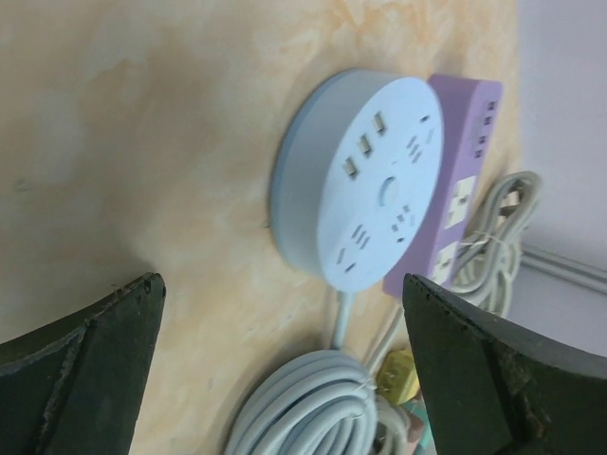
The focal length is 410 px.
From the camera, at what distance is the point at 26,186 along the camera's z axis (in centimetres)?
10.8

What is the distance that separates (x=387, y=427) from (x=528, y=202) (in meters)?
0.254

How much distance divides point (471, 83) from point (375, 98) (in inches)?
4.27

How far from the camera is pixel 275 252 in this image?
20.0cm

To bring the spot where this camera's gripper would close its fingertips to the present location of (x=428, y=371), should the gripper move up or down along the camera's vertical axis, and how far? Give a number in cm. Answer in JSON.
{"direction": "down", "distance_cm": 2.4}

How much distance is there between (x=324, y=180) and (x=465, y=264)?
0.907 feet

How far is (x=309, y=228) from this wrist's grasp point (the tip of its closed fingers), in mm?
32

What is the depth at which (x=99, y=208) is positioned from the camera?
12.6 cm

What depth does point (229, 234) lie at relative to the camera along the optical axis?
17.4cm

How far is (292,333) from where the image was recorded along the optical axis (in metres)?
0.237

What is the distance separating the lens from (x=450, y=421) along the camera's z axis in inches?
4.28

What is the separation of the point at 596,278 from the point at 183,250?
72.9cm

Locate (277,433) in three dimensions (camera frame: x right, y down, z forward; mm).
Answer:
(-13, 102, 200)

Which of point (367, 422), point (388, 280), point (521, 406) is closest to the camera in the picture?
point (521, 406)

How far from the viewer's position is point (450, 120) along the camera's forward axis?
0.825 ft

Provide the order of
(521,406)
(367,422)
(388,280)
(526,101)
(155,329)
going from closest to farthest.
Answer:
(521,406) → (155,329) → (367,422) → (388,280) → (526,101)

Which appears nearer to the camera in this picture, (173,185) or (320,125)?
(173,185)

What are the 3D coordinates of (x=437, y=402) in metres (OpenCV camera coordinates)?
(0.038, 0.049, 0.117)

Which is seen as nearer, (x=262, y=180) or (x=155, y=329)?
(x=155, y=329)

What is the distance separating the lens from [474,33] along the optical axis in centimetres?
28.8

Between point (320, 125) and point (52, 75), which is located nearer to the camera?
point (52, 75)

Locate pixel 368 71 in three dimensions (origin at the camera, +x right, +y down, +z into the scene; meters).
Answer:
(0.030, -0.072, 0.191)

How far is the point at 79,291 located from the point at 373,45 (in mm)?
173

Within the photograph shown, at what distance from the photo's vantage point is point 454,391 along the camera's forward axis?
106 mm

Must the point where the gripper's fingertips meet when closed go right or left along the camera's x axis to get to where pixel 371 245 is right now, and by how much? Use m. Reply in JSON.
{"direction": "right", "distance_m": 0.042}

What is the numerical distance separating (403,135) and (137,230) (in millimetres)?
128

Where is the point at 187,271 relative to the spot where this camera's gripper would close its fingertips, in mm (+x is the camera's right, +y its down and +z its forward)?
(-39, -2, 13)
